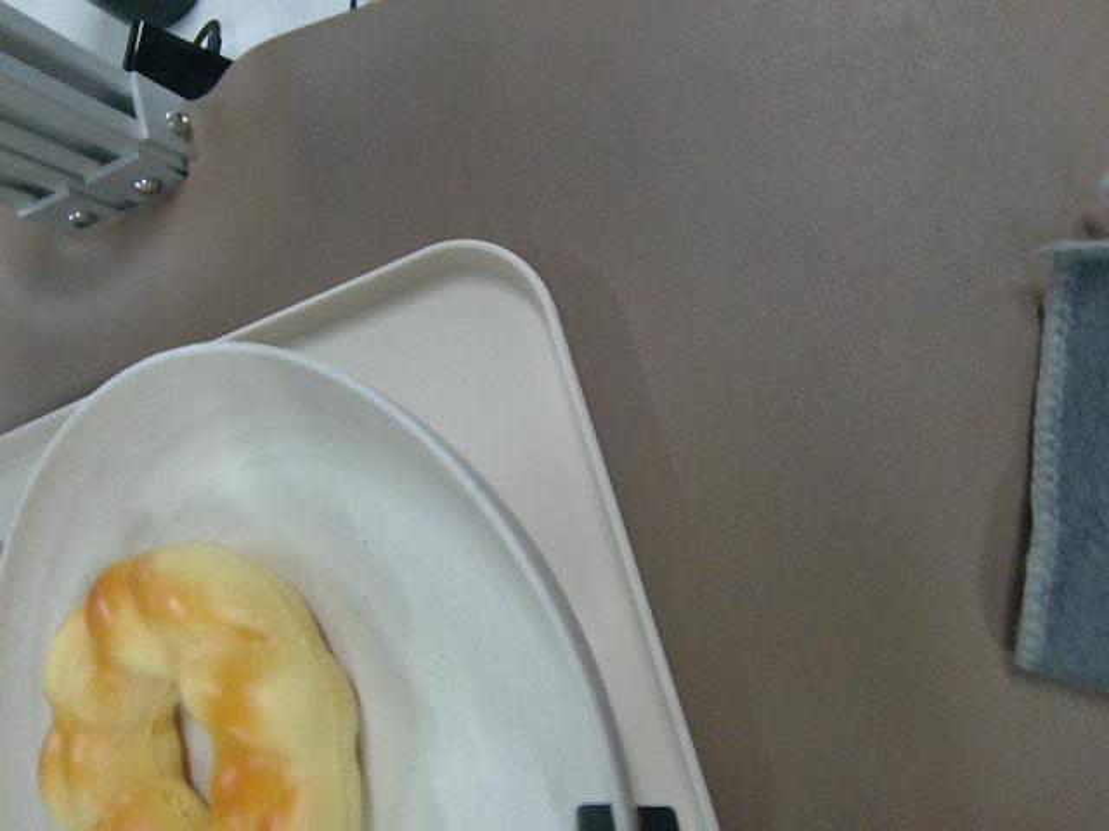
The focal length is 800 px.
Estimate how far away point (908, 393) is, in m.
0.220
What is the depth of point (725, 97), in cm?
24.2
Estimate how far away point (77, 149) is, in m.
0.275
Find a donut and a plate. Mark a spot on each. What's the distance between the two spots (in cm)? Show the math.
Donut: at (194, 627), depth ~ 20.7 cm
Plate: at (239, 445), depth ~ 21.9 cm
Offset in the image plane ~ 4.7 cm
Depth offset = 21.9 - 20.7 = 1.2 cm
Distance = sqrt(offset in the image plane**2 + depth offset**2) = sqrt(4.7**2 + 1.2**2) = 4.9 cm
